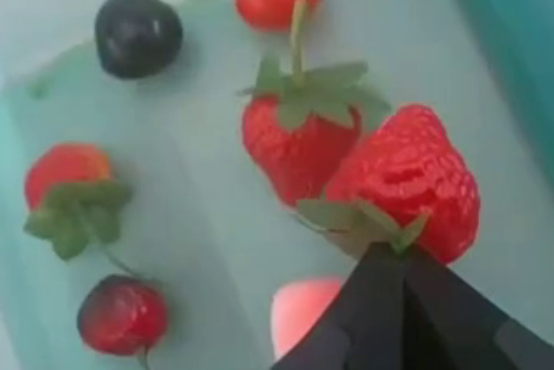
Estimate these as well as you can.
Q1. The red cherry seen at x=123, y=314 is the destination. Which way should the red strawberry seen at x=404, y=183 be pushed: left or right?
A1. left

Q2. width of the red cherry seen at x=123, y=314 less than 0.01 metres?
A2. no

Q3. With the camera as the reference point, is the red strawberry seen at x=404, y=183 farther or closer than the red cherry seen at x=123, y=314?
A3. closer

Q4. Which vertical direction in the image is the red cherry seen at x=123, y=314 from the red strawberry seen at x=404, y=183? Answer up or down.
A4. down

